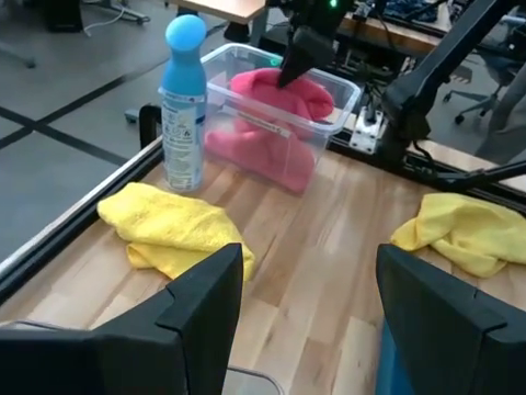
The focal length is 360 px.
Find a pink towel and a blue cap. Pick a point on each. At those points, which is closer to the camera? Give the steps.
Pink towel: at (273, 153), depth ≈ 58.9 cm
Blue cap: at (185, 33), depth ≈ 41.1 cm
Compare the depths: 41.1 < 58.9
Closer: blue cap
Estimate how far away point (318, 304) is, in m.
0.461
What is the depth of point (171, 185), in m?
0.551
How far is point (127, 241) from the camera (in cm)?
47.4
